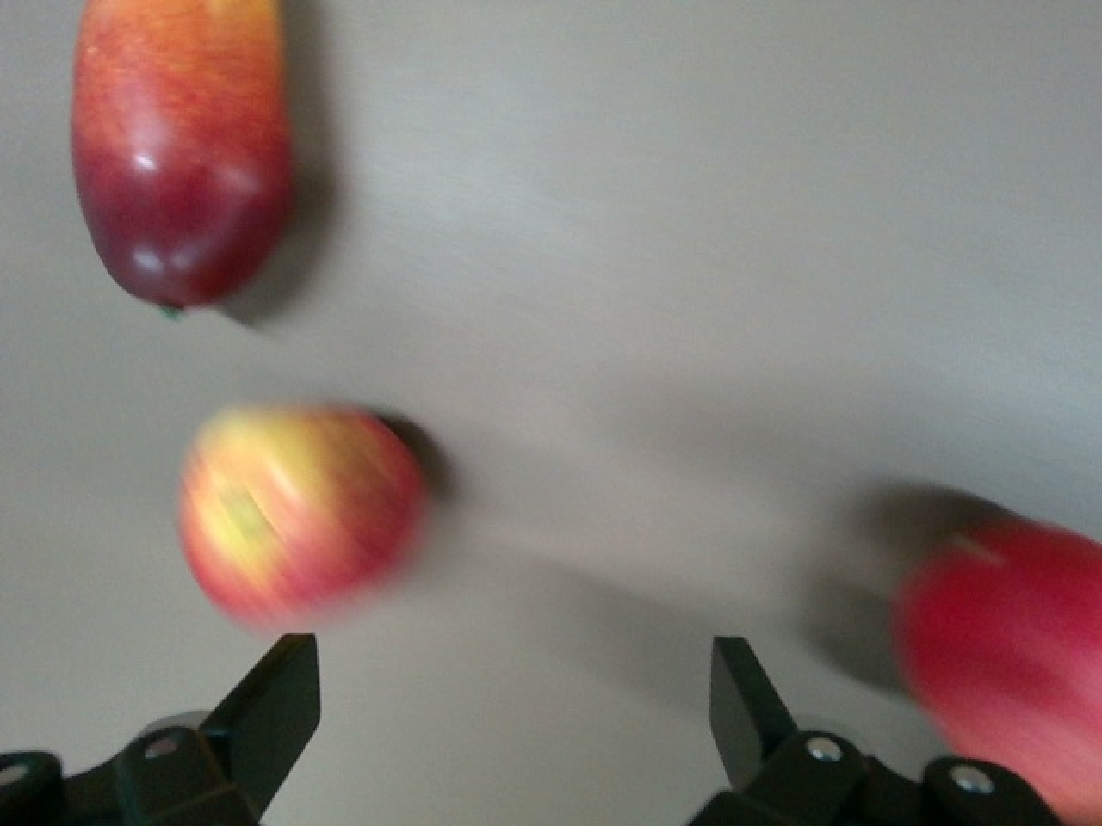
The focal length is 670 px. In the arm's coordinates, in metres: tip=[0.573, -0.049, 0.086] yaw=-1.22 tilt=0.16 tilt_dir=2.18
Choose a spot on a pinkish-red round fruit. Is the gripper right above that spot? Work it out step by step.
Pinkish-red round fruit: at (1016, 661)
Going straight down, the gripper lands at: (564, 557)
Gap right in the picture: about 0.130 m
Gap up in the picture: about -0.008 m
Picture right, in the arm's axes = (cos(yaw), sin(yaw)) = (cos(-1.22), sin(-1.22)) = (0.344, -0.939)
Picture up, in the arm's axes = (-sin(yaw), cos(yaw)) = (0.939, 0.344)
Move = gap right * picture right + gap up * picture up = 0.130 * (0.344, -0.939) + (-0.008) * (0.939, 0.344) = (0.037, -0.125) m
Target = tip + move = (0.573, -0.049) + (0.037, -0.125) = (0.610, -0.174) m
Distance to move = sqrt(0.037^2 + (-0.125)^2) = 0.130 m
Lined up (within 0.02 m)? 0.130 >= 0.02, so no
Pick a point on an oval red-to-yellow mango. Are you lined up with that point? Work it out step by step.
Oval red-to-yellow mango: at (181, 145)
Going straight down, the gripper lands at: (564, 557)
Gap right in the picture: about -0.098 m
Gap up in the picture: about 0.138 m
Picture right, in the arm's axes = (cos(yaw), sin(yaw)) = (cos(-1.22), sin(-1.22)) = (0.344, -0.939)
Picture up, in the arm's axes = (-sin(yaw), cos(yaw)) = (0.939, 0.344)
Move = gap right * picture right + gap up * picture up = -0.098 * (0.344, -0.939) + 0.138 * (0.939, 0.344) = (0.096, 0.139) m
Target = tip + move = (0.573, -0.049) + (0.096, 0.139) = (0.669, 0.090) m
Distance to move = sqrt(0.096^2 + 0.139^2) = 0.169 m
Lined up (within 0.02 m)? 0.169 >= 0.02, so no
